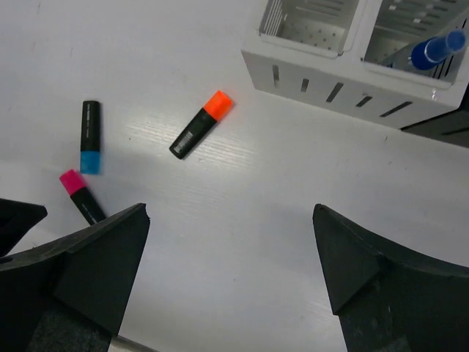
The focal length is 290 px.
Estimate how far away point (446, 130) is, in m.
0.299
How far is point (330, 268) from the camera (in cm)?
12.0
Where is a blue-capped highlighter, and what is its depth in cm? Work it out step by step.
Location: (90, 155)
Edge pixels: (89, 174), (91, 100)
Span in the image = sqrt((91 - 89)^2 + (174 - 100)^2) = 74 px
Actual span: about 10.4 cm
Depth = focal length * actual span / span in the image = 290 * 10.4 / 74 = 40.8 cm
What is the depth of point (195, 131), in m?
0.378
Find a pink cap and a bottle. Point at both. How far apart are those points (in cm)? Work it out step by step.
Pink cap: at (72, 180), depth: about 40.6 cm
Bottle: at (415, 58), depth: about 23.4 cm
Gap across the image: about 39.8 cm
Depth gap = 40.6 - 23.4 = 17.2 cm
Total distance = sqrt(gap across the image^2 + depth gap^2) = sqrt(39.8^2 + 17.2^2) = 43.4 cm
